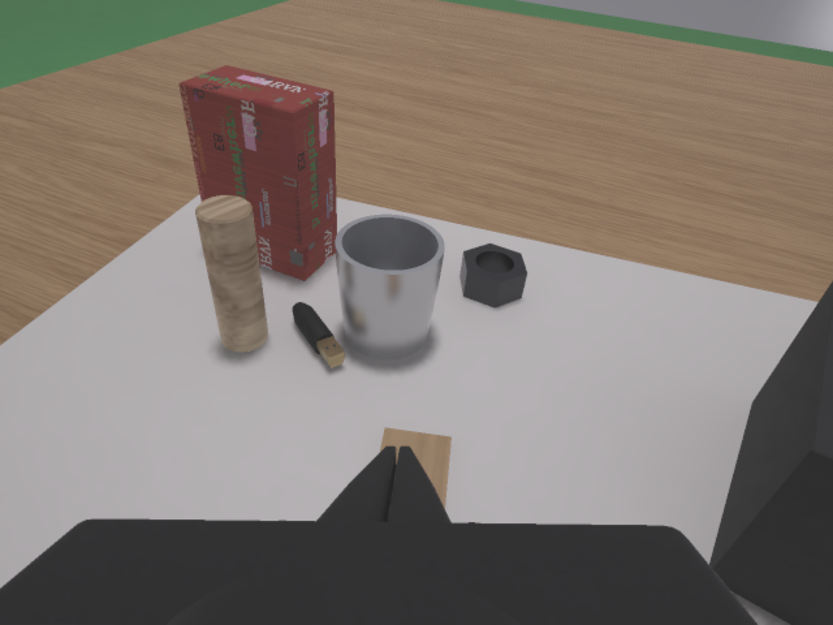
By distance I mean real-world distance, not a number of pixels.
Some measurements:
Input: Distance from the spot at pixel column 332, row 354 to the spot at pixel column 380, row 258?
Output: 0.06 m
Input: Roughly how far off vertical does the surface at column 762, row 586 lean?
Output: 0°
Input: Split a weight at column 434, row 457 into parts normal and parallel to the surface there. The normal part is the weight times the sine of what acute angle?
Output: 90°
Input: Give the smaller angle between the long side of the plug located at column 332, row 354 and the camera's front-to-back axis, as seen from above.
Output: 36°
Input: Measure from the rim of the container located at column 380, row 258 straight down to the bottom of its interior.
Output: 0.05 m
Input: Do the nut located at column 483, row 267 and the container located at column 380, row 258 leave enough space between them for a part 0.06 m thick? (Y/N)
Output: N
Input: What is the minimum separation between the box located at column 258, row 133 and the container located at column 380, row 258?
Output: 0.03 m
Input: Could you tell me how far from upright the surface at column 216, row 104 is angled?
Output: 0°
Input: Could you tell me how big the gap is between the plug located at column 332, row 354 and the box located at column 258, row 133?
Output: 0.03 m
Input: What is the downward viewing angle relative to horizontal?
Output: 40°
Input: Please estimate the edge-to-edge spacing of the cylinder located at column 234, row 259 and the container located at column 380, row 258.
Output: 0.03 m
